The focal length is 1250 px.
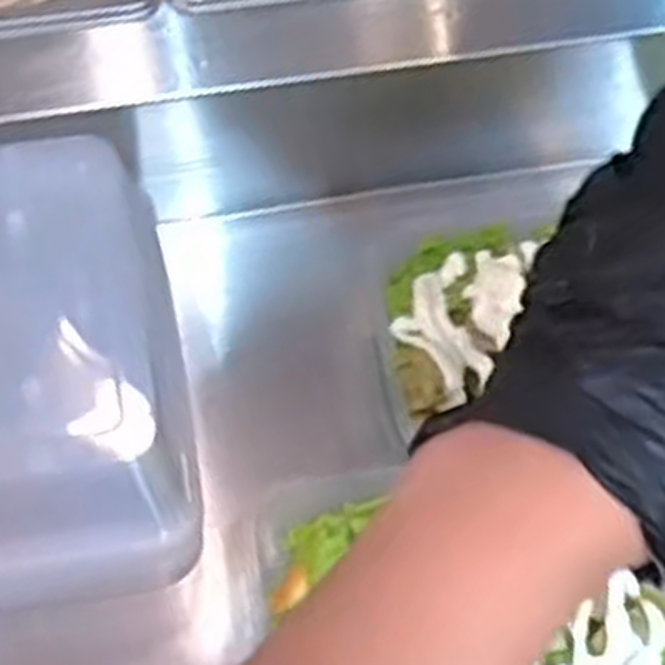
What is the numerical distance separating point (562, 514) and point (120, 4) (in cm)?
34.9

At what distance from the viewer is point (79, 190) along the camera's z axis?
48.0cm

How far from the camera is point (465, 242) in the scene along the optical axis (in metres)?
0.556

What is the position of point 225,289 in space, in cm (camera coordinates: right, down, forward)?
(-5.1, -2.1, 59.3)

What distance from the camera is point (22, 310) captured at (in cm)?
46.4

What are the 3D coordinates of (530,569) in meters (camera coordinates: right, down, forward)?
(0.040, 0.048, 0.259)

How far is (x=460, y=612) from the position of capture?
0.837ft

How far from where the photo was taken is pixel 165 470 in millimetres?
469

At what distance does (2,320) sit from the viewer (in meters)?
0.462

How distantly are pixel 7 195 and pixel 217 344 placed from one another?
14.5 centimetres

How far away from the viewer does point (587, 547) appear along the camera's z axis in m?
0.261

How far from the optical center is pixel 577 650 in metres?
0.481

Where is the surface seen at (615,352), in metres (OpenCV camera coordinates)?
(0.060, 0.004, 0.273)

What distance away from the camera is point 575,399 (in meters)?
0.270
